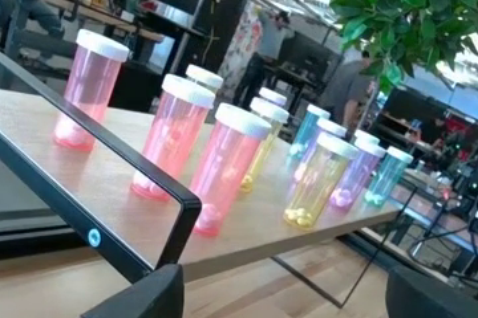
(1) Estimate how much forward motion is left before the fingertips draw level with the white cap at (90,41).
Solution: ~144 mm
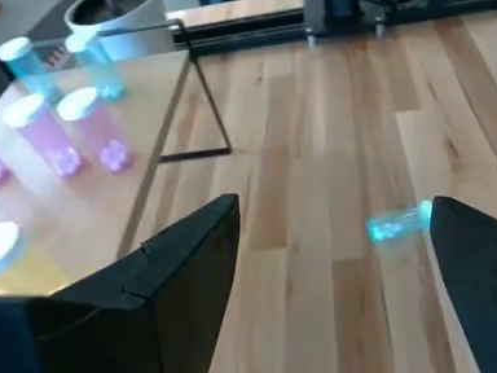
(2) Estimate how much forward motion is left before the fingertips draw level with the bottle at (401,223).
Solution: ~256 mm
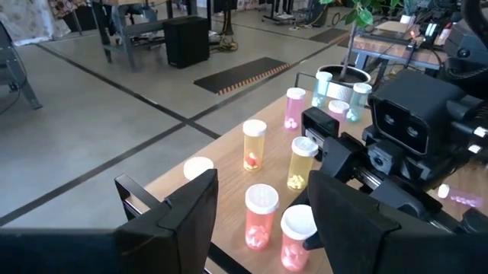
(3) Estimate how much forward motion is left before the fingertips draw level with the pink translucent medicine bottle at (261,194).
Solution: ~73 mm
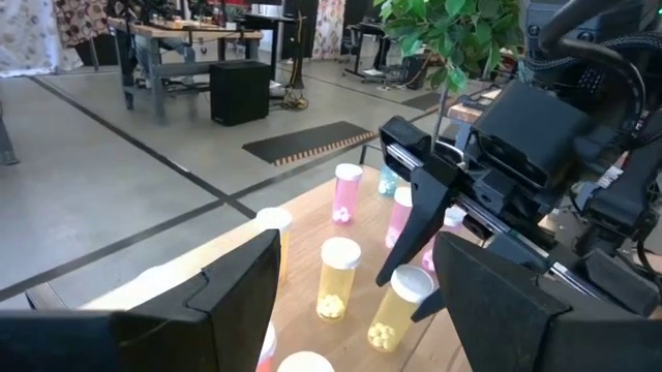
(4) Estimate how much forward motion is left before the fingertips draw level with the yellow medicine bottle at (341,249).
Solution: ~104 mm
